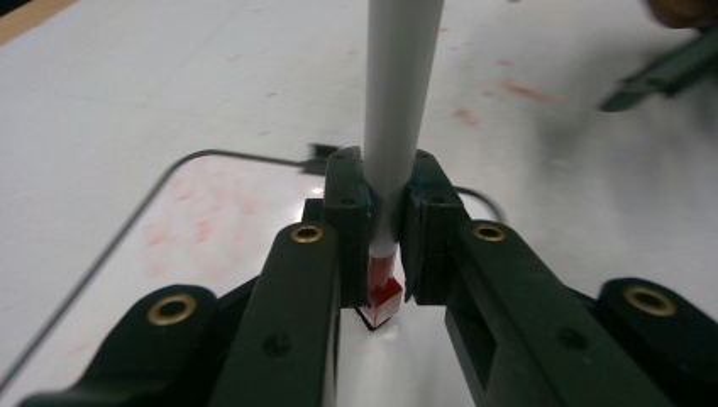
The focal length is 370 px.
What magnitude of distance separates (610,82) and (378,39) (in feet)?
0.738

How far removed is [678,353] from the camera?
5.1 cm

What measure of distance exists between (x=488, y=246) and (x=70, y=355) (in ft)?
0.478

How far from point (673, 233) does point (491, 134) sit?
90mm

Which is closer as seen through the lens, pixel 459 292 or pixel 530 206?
pixel 459 292

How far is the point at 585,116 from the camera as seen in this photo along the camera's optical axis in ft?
0.675

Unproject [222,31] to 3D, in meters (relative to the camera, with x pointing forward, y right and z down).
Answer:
(0.285, -0.106, -0.134)

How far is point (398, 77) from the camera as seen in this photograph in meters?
0.071

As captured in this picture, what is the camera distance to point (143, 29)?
0.291 m

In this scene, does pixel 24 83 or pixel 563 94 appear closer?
pixel 563 94

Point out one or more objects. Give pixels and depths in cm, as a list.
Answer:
- small whiteboard (210, 211): 16.7 cm
- grey marker (400, 102): 7.5 cm

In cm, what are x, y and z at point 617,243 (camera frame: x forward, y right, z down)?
(15.3, 10.8, 1.7)

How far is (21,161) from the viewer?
0.645ft

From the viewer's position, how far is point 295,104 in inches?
8.74

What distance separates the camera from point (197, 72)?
0.815 feet

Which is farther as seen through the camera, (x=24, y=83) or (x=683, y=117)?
(x=24, y=83)

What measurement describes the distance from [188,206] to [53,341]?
0.069 meters

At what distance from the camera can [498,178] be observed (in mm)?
178
